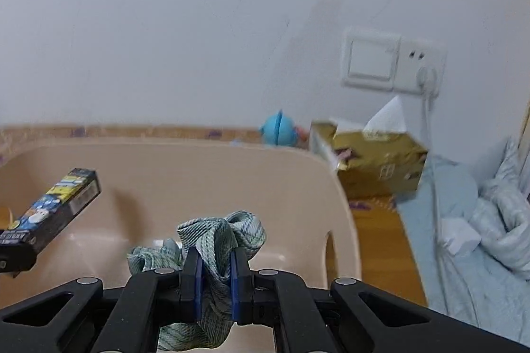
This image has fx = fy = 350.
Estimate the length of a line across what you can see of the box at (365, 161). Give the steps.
True size ≈ 8.2 cm
Endpoints: (360, 198), (370, 132)
Size in the image = sqrt((370 - 360)^2 + (198 - 132)^2) = 67 px
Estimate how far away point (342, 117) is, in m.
0.554
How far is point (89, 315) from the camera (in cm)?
7.6
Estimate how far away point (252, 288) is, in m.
0.096
